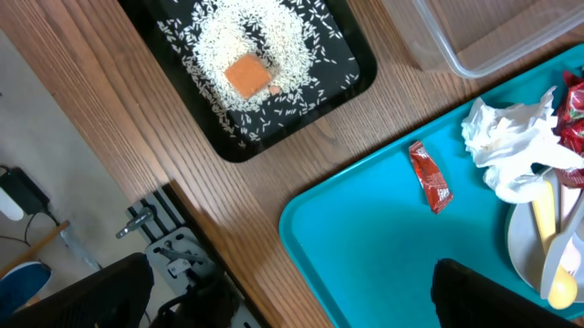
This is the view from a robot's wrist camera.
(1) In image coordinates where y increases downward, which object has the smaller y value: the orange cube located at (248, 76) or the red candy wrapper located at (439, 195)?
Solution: The orange cube.
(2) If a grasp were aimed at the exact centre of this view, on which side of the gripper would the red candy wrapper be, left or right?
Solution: Right.
